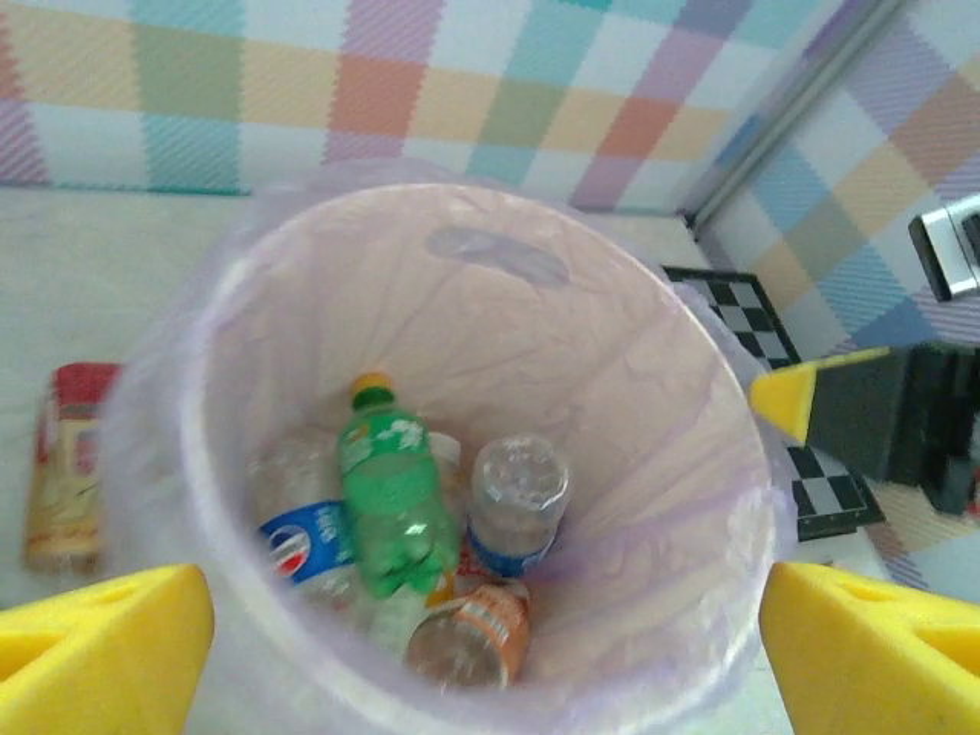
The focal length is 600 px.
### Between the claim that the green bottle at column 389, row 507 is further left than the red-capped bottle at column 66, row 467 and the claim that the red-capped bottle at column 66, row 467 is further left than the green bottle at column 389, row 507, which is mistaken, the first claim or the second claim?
the first claim

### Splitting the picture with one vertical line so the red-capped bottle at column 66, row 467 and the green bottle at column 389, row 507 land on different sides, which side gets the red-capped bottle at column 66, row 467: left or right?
left

